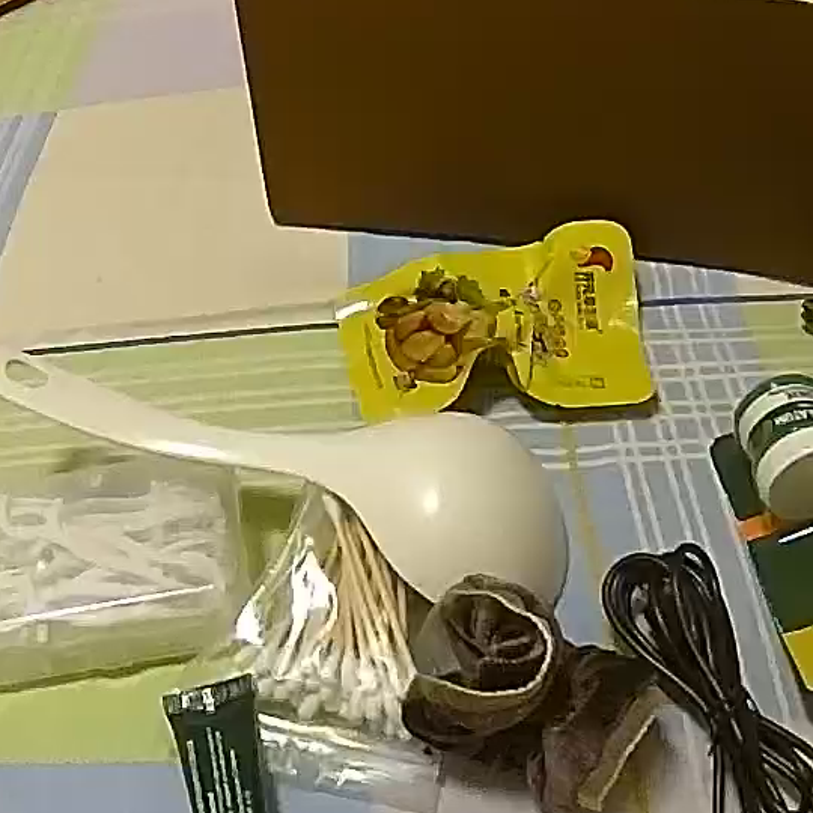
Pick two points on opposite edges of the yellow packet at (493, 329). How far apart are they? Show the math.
Physical size: about 10.7 cm
Endpoints: (345, 353), (637, 307)
Size in pixels = sqrt((637 - 345)^2 + (353 - 307)^2) = 296 px
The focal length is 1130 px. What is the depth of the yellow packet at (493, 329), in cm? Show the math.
Depth = focal length * physical size / size in pixels = 1130 * 10.7 / 296 = 40.8 cm
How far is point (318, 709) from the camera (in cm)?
30.3
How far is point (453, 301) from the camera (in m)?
0.40
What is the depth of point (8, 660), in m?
0.31
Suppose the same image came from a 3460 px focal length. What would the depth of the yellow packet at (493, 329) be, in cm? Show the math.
Depth = focal length * physical size / size in pixels = 3460 * 10.7 / 296 = 125.1 cm
